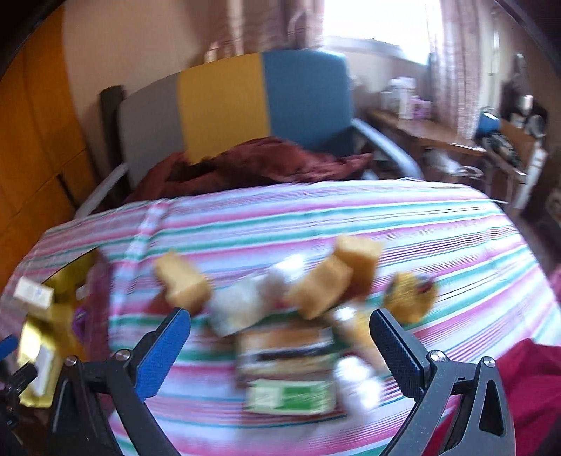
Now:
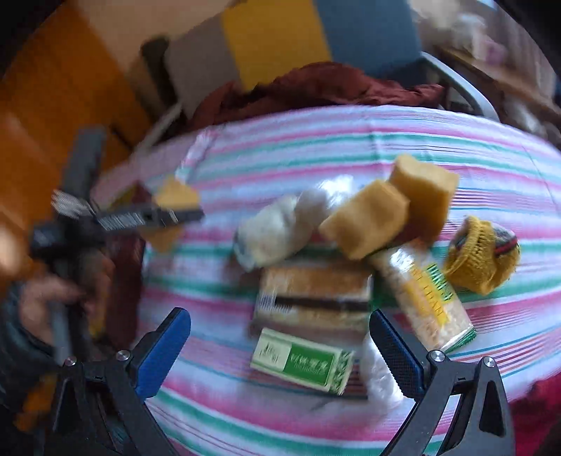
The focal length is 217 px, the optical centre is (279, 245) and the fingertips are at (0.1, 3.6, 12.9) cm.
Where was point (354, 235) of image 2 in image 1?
[313, 300]
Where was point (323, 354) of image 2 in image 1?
[304, 388]
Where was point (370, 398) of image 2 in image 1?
[349, 414]
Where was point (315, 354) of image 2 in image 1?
[298, 389]
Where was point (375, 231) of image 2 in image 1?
[327, 295]
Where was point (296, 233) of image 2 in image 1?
[265, 303]
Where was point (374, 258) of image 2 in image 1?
[328, 314]
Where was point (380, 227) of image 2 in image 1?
[332, 291]
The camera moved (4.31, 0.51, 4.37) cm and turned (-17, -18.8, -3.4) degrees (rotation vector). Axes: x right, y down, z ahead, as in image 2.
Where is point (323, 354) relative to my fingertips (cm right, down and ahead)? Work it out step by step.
Match in image 1: (304, 388)
Lens distortion: large, but it mostly cancels out here
Corrected for the turn = (304, 388) rotated by (17, 18.8, 3.4) degrees = (366, 319)
Shift in x = 366 − 323 = 43 px
Pixels from centre = 366 − 279 = 87 px
Depth = (focal length × move right − pixels from centre × move ahead) ÷ shift = (217 × 4.31 − 87 × 4.37) ÷ 43 = (935.27 − 380.19) ÷ 43 = 555.08 ÷ 43 = 12.9 cm
Right of the camera ≈ 3.0 cm
Down from the camera ≈ 7.3 cm
From the fingertips = (right, down, depth) − fingertips = (3.0, 7.3, 12.9) − (0.1, 3.6, 12.9) = (2.9, 3.7, 0.0) cm
If I closed now, would that point be between the fingertips? no
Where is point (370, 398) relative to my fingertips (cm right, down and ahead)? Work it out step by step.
Match in image 1: (349, 414)
Lens distortion: too large to triangulate
Depth ≈ 11.2 cm
Right of the camera ≈ 6.3 cm
Down from the camera ≈ 10.5 cm
From the fingertips = (right, down, depth) − fingertips = (6.3, 10.5, 11.2) − (0.1, 3.6, 12.9) = (6.2, 6.9, -1.7) cm
If I closed now, would that point be between the fingertips? no
